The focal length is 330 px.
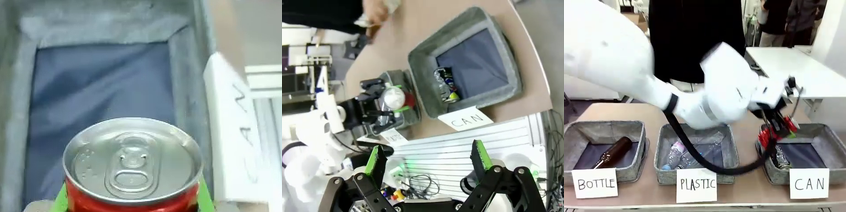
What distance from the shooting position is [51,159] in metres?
0.34

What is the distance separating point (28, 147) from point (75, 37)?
14.4cm

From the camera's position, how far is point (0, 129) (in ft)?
1.07

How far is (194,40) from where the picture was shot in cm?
37.7

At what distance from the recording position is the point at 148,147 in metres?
0.13

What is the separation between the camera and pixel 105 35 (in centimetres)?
39.4

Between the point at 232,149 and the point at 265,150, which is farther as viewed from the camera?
the point at 265,150

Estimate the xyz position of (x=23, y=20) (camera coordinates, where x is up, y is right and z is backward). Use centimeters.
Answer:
(10.4, -14.1, -37.6)

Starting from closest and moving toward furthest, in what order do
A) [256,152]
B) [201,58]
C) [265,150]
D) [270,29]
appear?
[256,152] < [201,58] < [265,150] < [270,29]

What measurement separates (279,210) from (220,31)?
0.27m

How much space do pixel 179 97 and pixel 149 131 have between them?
23.2 centimetres

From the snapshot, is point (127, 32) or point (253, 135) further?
point (127, 32)

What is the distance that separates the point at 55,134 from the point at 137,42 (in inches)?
5.73

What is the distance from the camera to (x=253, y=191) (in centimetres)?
27.5

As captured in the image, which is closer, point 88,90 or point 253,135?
point 253,135

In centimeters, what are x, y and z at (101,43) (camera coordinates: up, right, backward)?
(7.6, -4.8, -39.8)

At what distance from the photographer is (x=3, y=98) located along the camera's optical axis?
13.16 inches

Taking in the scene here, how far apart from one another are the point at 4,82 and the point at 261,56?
1.29 meters

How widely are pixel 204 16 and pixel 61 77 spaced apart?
179mm

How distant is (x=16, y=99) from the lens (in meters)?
0.35

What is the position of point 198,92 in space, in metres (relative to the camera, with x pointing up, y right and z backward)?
(0.015, 0.062, -0.357)

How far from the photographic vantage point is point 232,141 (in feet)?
0.87

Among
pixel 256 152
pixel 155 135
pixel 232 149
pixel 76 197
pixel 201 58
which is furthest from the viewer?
pixel 201 58
